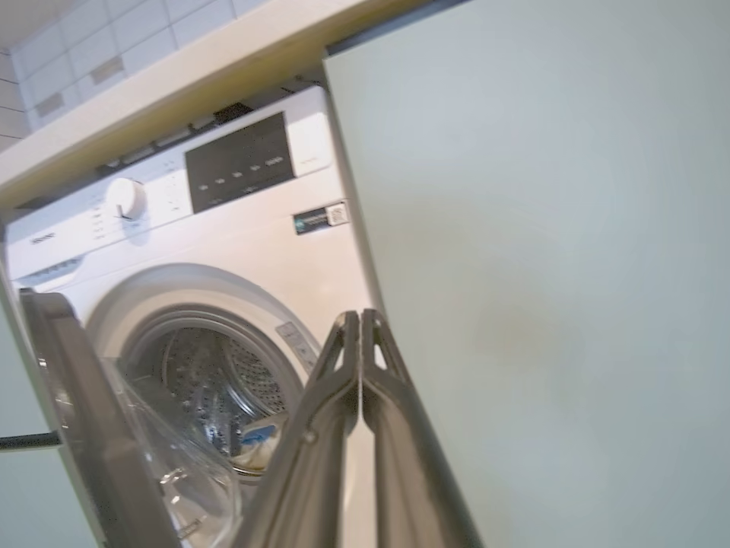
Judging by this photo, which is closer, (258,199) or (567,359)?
(567,359)

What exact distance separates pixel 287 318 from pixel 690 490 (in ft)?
1.543

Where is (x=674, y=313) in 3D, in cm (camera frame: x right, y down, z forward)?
(29.0, 3.7, 34.1)

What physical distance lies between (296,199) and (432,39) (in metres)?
0.207

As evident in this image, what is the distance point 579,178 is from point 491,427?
0.270 m

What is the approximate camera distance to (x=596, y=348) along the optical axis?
0.364 metres

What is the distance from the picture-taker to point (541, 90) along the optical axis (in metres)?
0.332

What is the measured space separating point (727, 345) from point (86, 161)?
810mm

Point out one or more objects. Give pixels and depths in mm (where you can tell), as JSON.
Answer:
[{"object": "clothes", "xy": [258, 446]}, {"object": "worktop", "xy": [145, 92], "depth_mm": 459}]

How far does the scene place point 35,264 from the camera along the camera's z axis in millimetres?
546

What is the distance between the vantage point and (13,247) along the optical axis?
559 mm

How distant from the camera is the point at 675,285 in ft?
1.104

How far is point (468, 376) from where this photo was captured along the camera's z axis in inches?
15.69

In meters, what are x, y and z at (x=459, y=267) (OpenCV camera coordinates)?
(0.096, -0.006, 0.380)

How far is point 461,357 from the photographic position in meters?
0.397

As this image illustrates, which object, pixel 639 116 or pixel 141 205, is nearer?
pixel 639 116

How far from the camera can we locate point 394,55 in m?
0.357

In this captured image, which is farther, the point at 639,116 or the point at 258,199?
the point at 258,199
